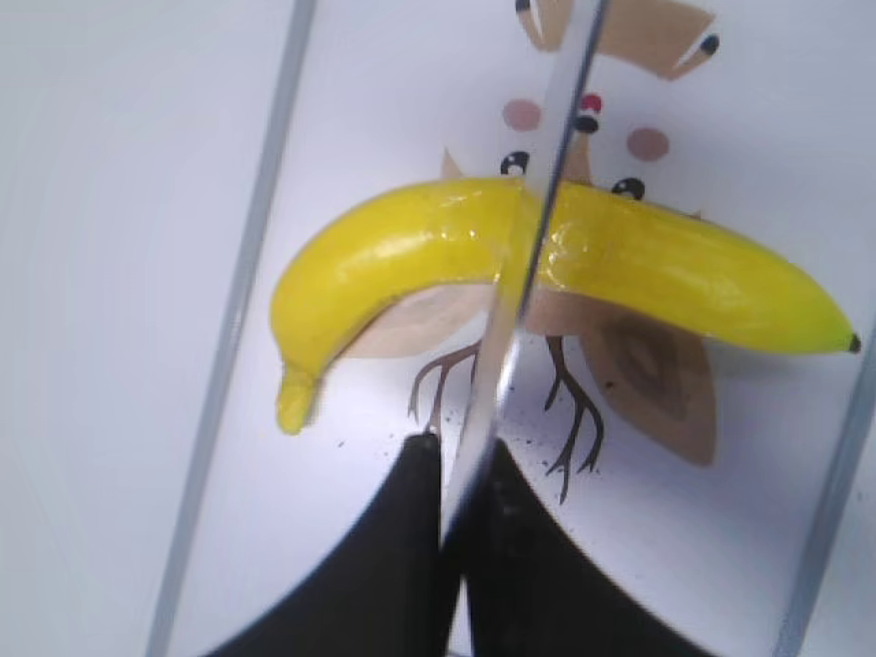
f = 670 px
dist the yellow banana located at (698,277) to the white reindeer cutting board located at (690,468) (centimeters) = 7
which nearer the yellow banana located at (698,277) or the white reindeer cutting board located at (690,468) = yellow banana
